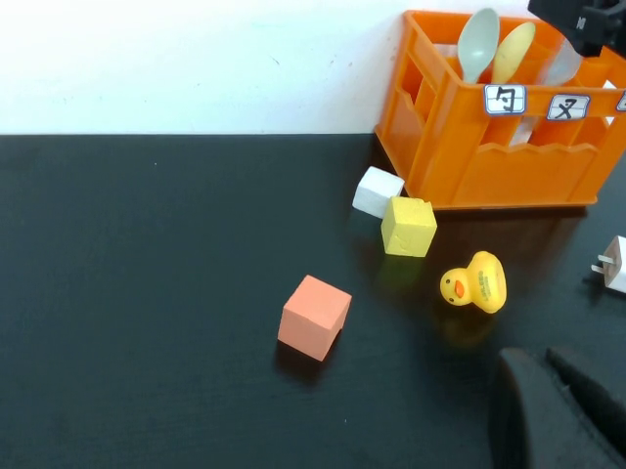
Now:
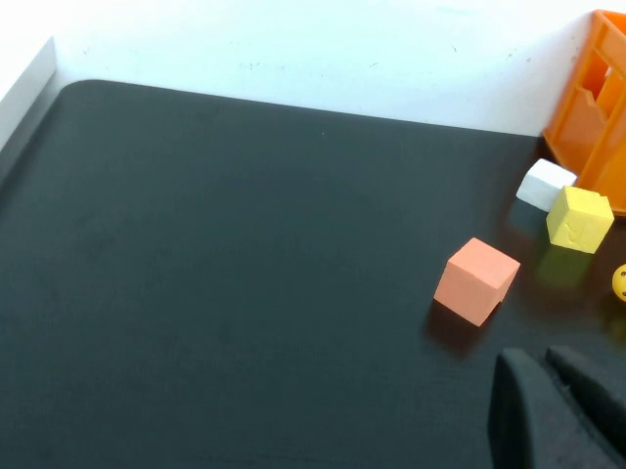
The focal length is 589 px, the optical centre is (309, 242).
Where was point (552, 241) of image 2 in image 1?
[386, 251]
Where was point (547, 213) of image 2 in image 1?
[381, 220]
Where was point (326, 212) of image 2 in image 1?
[164, 260]
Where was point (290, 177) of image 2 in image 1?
[124, 224]
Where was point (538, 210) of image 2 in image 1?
[373, 217]
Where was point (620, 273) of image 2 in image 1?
[445, 280]
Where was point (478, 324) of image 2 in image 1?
[321, 359]
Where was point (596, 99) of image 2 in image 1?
[414, 102]
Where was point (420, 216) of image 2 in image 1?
[261, 246]
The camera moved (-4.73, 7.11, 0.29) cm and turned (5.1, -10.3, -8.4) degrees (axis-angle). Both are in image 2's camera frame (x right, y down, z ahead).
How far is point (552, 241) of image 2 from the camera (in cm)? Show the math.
Same point in image 1: (386, 251)
Lens distortion: small
Without the rotation = (386, 251) rotated by (-5.1, 10.3, 8.4) degrees = (492, 325)
Parallax in y = 325 − 241 = 84 px
Pixels from centre = 325 − 242 = 83 px
Depth = (focal length × move down − pixels from centre × move ahead) / parallax = (589 × 7.11 − 83 × 0.29) / 84 = (4187.79 − 24.07) / 84 = 4163.72 / 84 = 49.6 cm
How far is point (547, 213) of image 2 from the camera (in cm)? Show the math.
Same point in image 1: (381, 220)
Lens distortion: small
Without the rotation = (381, 220) rotated by (-5.1, 10.3, 8.4) degrees = (491, 292)
Parallax in y = 292 − 213 = 79 px
Pixels from centre = 292 − 242 = 50 px
Depth = (focal length × move down − pixels from centre × move ahead) / parallax = (589 × 7.11 − 50 × 0.29) / 79 = (4187.79 − 14.5) / 79 = 4173.29 / 79 = 52.8 cm
